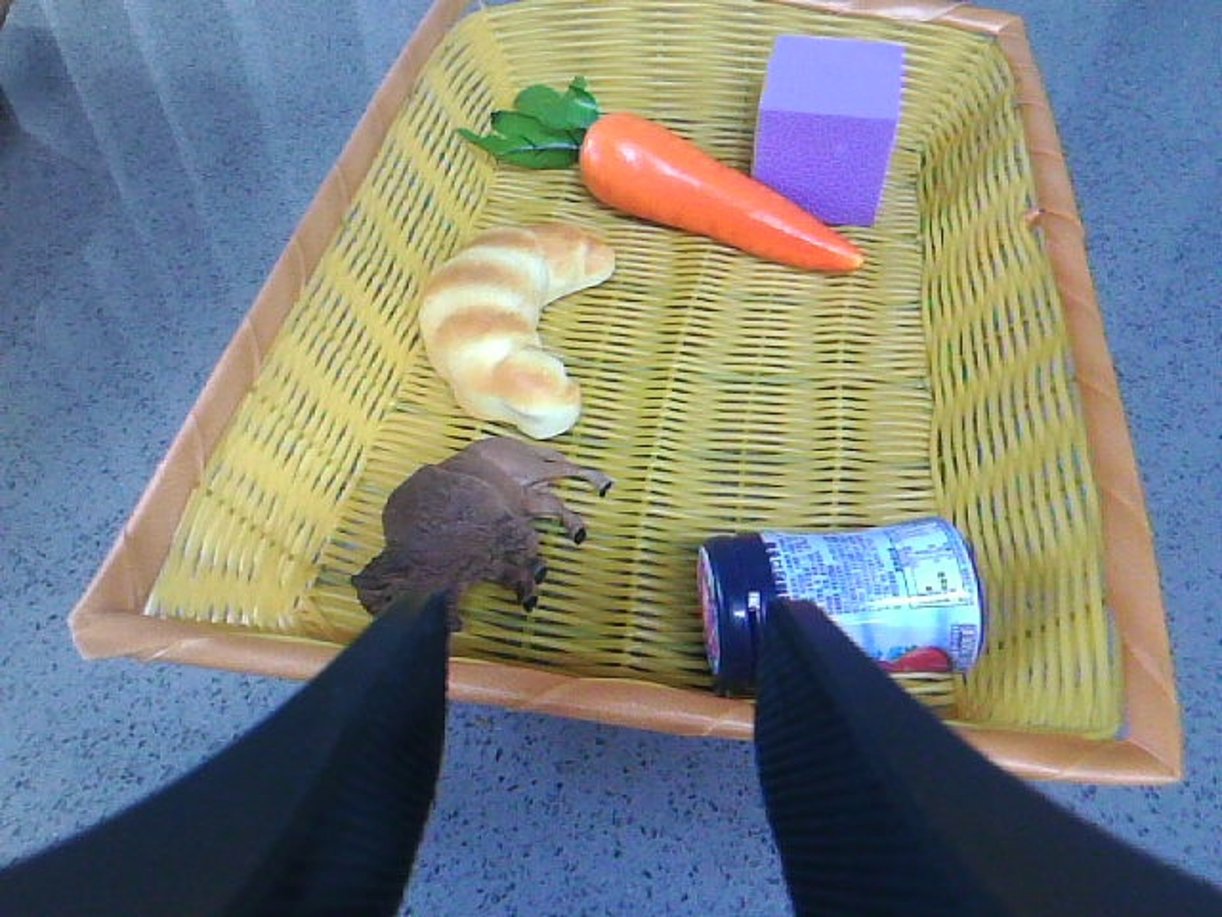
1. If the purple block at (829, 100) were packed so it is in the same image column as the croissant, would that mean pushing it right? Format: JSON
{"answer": "no"}
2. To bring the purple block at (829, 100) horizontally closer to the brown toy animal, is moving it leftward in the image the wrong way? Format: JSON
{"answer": "no"}
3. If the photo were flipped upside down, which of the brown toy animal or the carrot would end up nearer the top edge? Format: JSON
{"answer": "the brown toy animal"}
